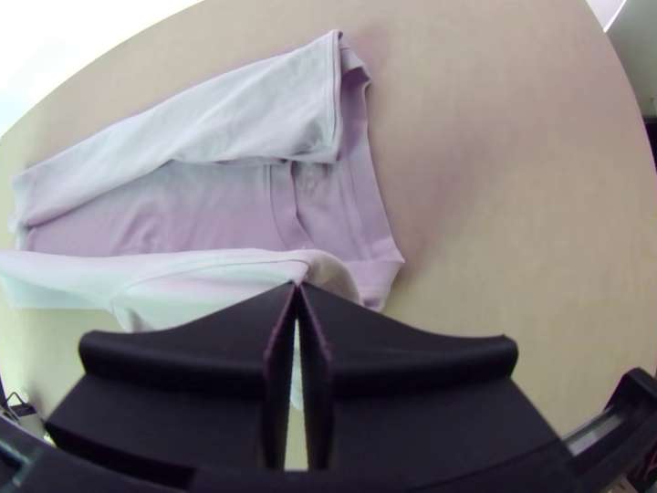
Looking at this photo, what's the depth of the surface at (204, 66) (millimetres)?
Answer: 268
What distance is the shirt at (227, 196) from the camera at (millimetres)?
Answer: 254
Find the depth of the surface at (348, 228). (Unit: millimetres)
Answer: 231
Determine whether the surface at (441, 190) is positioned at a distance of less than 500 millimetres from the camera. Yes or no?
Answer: Yes.
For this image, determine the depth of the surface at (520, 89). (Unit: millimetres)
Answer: 199
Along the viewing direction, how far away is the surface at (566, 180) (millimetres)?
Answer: 192
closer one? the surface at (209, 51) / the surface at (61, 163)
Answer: surface at (209, 51)
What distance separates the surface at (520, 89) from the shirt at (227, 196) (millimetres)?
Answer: 267
